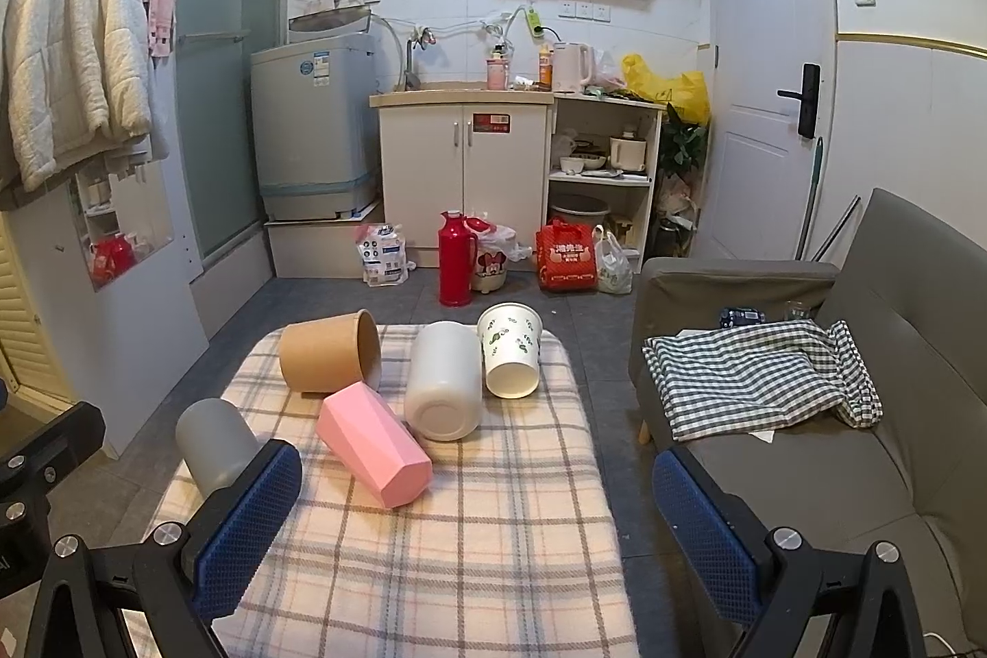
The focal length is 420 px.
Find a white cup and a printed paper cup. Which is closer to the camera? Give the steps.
White cup: at (443, 380), depth ≈ 35.9 cm
Printed paper cup: at (513, 349), depth ≈ 41.5 cm
Depths: 35.9 < 41.5
Answer: white cup
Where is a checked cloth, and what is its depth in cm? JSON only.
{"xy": [759, 376], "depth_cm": 70.0}
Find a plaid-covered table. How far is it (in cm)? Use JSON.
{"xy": [452, 615], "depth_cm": 23.8}
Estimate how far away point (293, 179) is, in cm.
165.4
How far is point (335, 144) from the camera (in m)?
1.568
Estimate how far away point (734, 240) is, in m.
1.547
